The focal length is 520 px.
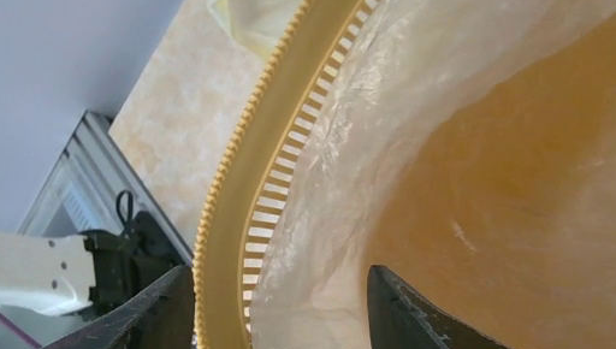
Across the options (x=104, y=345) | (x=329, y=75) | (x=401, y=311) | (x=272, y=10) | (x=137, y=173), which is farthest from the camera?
(x=137, y=173)

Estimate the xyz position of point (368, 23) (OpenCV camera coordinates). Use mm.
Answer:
(20, -50, 176)

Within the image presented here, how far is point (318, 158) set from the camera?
0.622 feet

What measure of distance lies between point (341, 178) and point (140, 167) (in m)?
0.538

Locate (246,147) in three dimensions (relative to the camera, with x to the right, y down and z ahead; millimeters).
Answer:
(-22, -9, 183)

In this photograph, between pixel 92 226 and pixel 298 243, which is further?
pixel 92 226

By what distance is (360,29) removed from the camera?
6.95 inches

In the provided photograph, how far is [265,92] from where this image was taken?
17.9 cm

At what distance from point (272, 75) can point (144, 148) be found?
539 millimetres

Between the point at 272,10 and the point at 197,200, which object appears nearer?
the point at 272,10

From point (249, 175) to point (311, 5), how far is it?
0.061 metres

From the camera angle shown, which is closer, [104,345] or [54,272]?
[104,345]

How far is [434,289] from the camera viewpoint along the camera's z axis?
22.5 centimetres

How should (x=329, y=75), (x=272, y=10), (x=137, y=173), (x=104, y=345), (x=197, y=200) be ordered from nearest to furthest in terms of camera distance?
(x=104, y=345) < (x=329, y=75) < (x=272, y=10) < (x=197, y=200) < (x=137, y=173)

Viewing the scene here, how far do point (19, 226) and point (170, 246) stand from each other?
35.9 cm

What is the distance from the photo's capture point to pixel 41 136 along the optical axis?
0.745m

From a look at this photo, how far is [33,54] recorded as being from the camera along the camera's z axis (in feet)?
2.181

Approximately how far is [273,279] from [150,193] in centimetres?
50.6

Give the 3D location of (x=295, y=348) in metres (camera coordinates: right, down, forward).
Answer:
(-0.005, 0.061, 0.179)

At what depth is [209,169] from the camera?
1.987 ft

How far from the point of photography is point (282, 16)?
21.84 inches

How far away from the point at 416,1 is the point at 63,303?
0.423 m

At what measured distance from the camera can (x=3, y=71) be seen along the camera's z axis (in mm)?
651
